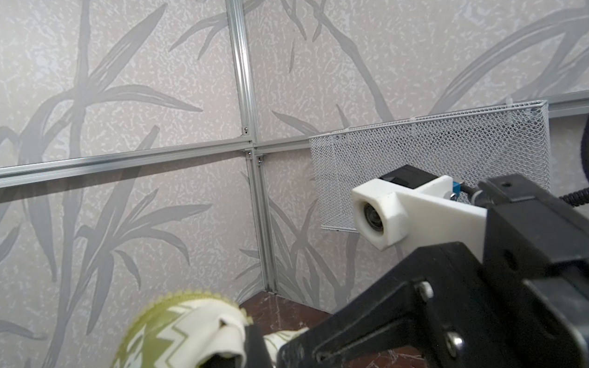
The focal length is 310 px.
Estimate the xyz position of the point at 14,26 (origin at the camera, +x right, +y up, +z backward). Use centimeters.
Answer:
(-47.7, 25.1, -44.9)

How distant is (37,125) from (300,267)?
2.210 feet

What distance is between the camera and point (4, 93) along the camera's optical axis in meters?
0.440

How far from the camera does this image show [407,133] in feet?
2.001

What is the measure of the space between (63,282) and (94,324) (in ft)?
0.328

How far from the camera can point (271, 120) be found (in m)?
0.837

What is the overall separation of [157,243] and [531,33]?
0.747 metres

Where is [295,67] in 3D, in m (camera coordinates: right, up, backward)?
(-0.001, 0.269, -0.763)

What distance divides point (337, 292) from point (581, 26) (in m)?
0.627

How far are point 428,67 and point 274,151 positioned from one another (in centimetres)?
38.5

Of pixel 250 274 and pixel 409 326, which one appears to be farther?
pixel 250 274

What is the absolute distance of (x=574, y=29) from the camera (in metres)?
0.491

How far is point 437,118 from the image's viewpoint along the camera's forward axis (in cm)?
56.7

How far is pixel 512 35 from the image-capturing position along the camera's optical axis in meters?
0.529

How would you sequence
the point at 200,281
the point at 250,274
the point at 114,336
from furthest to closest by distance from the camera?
the point at 250,274, the point at 200,281, the point at 114,336

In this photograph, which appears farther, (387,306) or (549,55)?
(549,55)

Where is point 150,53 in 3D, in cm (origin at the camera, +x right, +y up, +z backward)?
(-32.5, 27.7, -64.7)

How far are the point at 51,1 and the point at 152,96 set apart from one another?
241 mm

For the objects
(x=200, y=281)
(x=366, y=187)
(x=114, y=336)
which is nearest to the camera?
(x=366, y=187)

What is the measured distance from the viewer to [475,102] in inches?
22.51

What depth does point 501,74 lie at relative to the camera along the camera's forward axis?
1.790 ft

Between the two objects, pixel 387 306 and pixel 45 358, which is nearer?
pixel 387 306

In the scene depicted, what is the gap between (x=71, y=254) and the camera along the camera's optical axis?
1.728 ft
